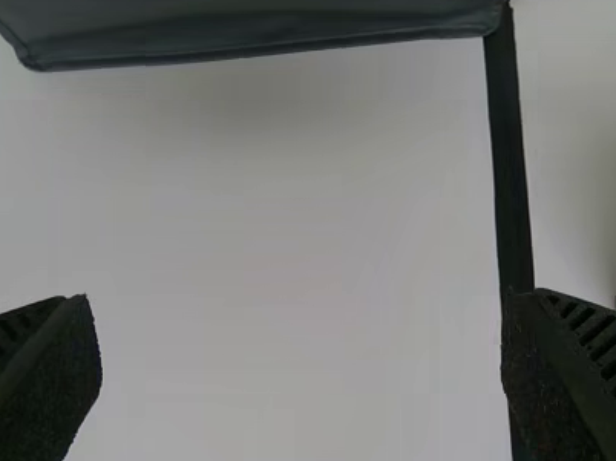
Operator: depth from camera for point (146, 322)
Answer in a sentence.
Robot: The depth of point (146, 322) is 13.8 in.
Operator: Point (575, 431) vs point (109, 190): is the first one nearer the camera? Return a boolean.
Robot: true
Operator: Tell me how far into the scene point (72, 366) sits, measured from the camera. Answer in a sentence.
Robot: The estimated depth of point (72, 366) from the camera is 4.2 in.
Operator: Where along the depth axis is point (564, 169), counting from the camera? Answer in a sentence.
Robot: Measured from the camera, point (564, 169) is 13.4 in away.
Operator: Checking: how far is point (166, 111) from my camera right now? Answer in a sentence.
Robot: The distance between the camera and point (166, 111) comes out to 14.9 in.
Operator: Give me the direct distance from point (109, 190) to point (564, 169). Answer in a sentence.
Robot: As the crow flies, point (109, 190) to point (564, 169) is 10.6 in.
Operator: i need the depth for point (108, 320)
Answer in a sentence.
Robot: The camera depth at point (108, 320) is 13.9 in.
